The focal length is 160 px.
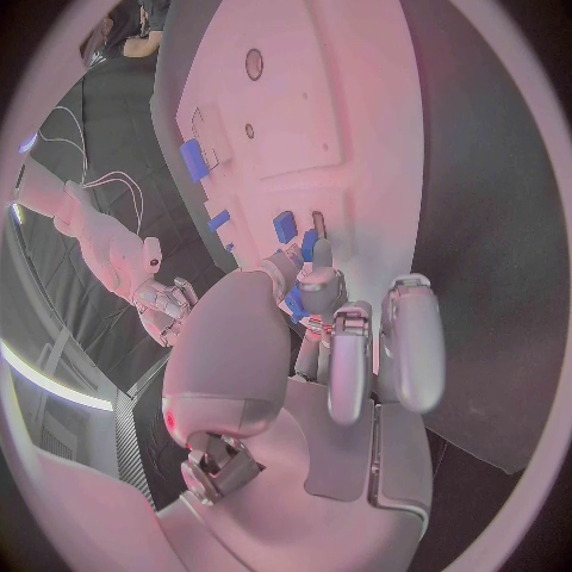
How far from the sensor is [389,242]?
10.2 centimetres

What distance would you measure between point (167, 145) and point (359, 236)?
24.30 inches

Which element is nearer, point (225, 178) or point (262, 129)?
point (262, 129)

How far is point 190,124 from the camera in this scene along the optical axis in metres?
0.20

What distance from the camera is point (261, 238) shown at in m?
0.24

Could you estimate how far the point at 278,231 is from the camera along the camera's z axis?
0.500 ft

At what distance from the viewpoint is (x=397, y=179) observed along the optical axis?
76 millimetres

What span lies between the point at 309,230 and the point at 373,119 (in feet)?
0.29

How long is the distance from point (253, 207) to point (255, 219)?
0.055 ft

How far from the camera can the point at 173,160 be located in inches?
15.37

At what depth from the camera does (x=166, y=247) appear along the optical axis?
36.16 inches

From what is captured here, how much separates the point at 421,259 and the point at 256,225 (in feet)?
0.67

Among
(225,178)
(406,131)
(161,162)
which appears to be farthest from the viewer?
(161,162)

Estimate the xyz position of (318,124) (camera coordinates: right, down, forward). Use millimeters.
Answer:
(19, -85, 83)

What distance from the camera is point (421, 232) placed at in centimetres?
8.1

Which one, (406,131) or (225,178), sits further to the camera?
(225,178)

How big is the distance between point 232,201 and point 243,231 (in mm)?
43

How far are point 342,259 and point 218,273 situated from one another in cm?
139.0

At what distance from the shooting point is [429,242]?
0.263ft

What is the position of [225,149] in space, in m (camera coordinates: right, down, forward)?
(-0.080, -0.141, 0.166)

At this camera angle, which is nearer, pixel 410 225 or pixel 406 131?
pixel 406 131

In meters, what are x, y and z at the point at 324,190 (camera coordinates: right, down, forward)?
(0.027, -0.060, 0.112)

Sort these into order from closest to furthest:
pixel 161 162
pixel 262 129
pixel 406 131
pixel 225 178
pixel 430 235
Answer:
1. pixel 406 131
2. pixel 430 235
3. pixel 262 129
4. pixel 225 178
5. pixel 161 162
